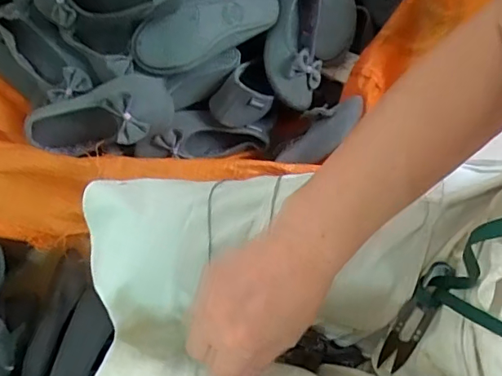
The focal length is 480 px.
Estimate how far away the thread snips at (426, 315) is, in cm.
39.7
